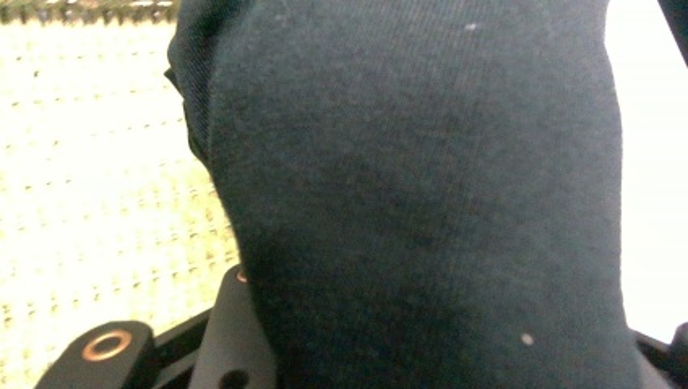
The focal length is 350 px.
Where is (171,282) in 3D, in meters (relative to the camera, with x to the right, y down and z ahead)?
(-0.105, 0.055, 0.215)

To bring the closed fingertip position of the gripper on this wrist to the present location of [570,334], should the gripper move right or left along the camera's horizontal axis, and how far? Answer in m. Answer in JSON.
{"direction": "right", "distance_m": 0.021}

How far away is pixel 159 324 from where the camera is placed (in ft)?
0.68

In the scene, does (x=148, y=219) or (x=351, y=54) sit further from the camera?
(x=148, y=219)

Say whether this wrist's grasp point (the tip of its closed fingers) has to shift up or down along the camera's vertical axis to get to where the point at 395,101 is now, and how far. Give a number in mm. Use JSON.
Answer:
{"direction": "up", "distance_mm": 20}

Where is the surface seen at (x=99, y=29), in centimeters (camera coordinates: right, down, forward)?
(-16.1, -10.9, 23.2)

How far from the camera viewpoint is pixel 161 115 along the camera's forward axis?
23.5 cm

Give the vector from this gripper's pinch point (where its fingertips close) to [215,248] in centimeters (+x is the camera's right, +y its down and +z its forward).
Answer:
(-9.3, 2.9, 11.5)

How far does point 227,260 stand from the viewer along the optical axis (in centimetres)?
22.9

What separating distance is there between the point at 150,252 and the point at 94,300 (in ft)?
0.12

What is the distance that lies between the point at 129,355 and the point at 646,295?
1.533 ft

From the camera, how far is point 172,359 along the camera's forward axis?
71 millimetres

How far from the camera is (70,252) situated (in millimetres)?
201

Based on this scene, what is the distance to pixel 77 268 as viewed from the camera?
7.87 inches

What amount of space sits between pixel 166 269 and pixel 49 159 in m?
0.09

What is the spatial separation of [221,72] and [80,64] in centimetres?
22.8

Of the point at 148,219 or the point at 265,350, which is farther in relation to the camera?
the point at 148,219

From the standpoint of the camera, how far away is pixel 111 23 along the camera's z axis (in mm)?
235

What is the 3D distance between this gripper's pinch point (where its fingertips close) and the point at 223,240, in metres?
0.15

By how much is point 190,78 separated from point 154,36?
21.5 cm

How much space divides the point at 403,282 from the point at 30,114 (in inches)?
10.17

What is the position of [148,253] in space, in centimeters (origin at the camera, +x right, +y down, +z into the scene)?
(-11.9, 3.7, 21.4)

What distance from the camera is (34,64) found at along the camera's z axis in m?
0.21

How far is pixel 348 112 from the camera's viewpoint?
5.1cm
